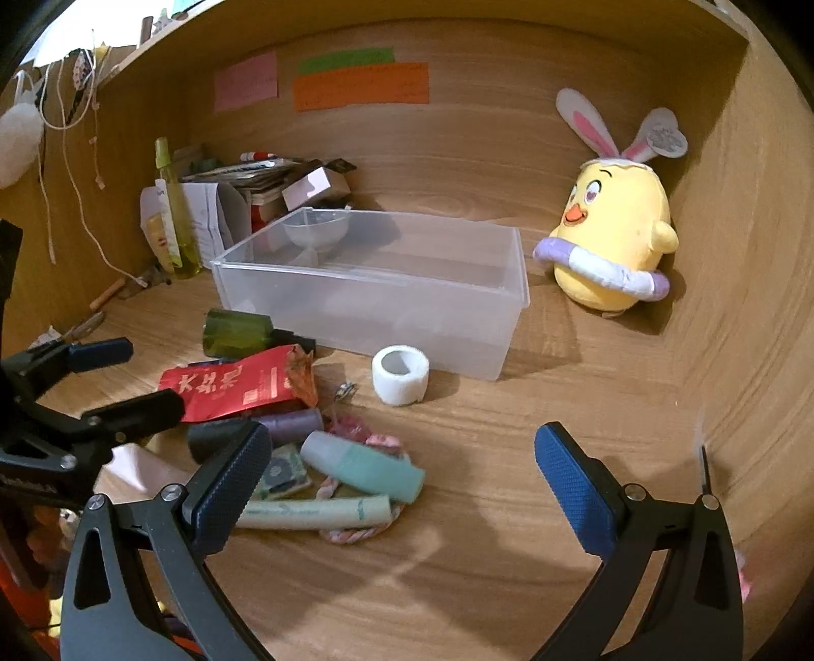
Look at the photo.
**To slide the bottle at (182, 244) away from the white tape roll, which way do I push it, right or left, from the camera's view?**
left

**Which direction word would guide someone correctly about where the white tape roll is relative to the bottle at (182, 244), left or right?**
right

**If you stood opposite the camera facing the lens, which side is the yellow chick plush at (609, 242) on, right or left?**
left

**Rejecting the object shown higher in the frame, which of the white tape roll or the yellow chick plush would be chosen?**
the white tape roll

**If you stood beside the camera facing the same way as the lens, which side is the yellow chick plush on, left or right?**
right

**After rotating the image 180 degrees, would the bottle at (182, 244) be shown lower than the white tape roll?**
yes

